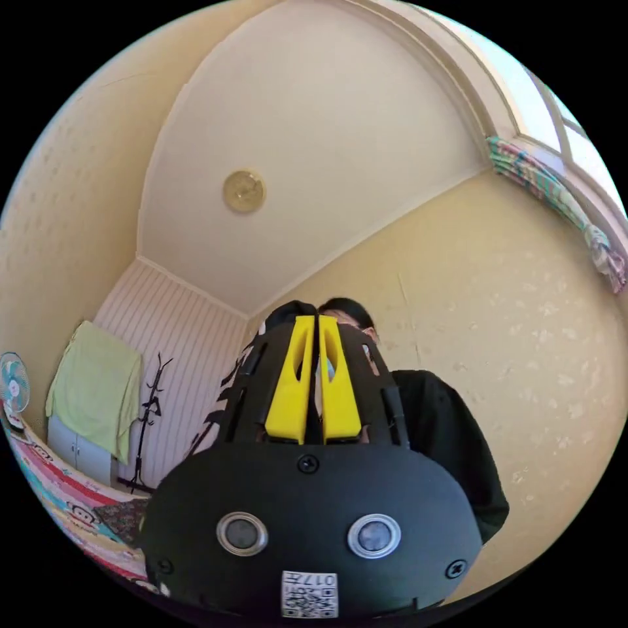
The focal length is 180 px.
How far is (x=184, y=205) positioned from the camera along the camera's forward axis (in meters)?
1.38

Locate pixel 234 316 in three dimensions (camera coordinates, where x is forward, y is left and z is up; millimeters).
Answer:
(2623, 1254, 71)

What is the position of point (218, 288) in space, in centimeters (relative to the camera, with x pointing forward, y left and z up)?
(227.1, 134.9, 44.6)

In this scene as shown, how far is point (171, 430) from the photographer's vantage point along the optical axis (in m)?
1.57

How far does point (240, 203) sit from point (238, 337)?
1824 millimetres

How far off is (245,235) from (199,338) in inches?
58.72

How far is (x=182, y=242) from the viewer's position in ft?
5.64

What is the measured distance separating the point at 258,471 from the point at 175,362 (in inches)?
102.10

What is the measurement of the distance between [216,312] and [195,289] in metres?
0.46

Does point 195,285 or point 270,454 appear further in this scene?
point 195,285

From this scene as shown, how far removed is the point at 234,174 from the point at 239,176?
5.4 centimetres

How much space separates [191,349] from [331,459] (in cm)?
263.8

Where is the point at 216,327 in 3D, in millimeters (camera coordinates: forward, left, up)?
(2389, 1439, -91)

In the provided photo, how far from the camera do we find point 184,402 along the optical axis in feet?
5.95

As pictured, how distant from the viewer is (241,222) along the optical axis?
1576 mm

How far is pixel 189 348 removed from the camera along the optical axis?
205.5 cm

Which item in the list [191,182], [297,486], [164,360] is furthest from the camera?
[164,360]

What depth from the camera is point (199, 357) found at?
2123 millimetres

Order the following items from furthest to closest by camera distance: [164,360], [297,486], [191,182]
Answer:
[164,360] > [191,182] > [297,486]

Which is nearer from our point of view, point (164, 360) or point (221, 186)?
point (221, 186)

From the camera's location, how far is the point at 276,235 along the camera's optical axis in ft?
5.54

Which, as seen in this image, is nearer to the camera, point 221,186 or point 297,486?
point 297,486
